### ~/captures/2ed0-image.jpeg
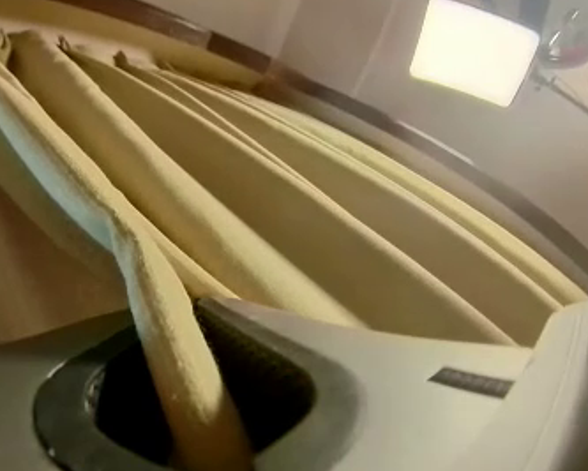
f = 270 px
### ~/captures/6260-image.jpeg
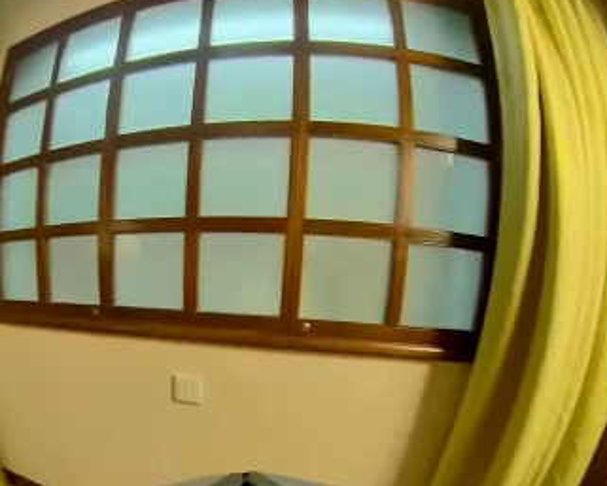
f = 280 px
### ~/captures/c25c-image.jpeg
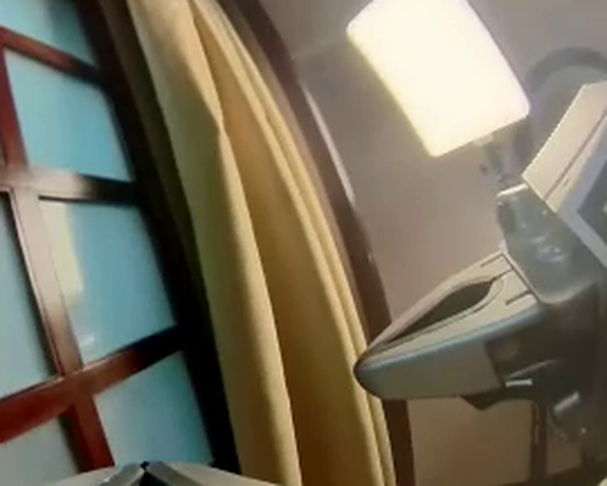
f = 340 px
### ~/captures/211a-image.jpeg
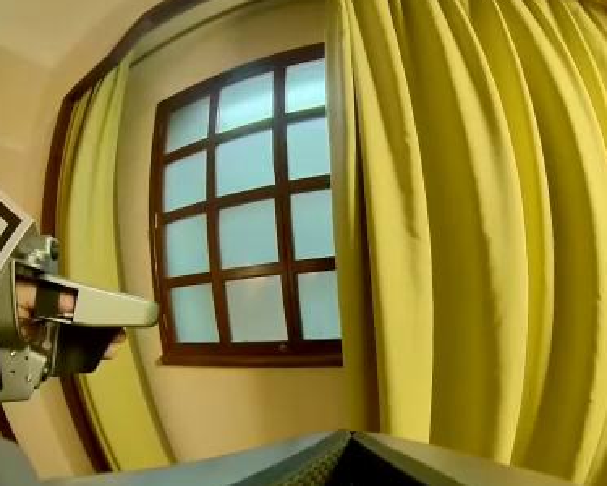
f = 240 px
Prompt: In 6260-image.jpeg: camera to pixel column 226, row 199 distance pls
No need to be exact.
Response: Approx. 75 cm

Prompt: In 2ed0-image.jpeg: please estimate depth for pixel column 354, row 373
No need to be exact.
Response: Approx. 7 cm

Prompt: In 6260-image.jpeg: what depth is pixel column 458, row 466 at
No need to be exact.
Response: Approx. 59 cm

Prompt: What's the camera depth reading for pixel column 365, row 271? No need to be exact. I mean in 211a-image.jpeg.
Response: Approx. 54 cm

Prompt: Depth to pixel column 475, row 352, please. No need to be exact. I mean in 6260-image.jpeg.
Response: Approx. 73 cm

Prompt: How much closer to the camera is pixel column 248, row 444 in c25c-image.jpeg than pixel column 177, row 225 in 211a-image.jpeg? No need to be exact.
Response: 49 cm

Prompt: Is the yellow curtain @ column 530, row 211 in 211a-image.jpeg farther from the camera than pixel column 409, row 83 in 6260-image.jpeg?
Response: No

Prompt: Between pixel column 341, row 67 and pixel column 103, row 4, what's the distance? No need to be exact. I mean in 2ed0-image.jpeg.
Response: Approx. 144 cm

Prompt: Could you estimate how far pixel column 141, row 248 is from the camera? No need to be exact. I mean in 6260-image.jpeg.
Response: Approx. 73 cm

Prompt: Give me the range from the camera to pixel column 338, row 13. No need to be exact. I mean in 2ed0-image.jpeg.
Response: Approx. 134 cm

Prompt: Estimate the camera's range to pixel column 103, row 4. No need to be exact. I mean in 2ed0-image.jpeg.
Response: Approx. 31 cm

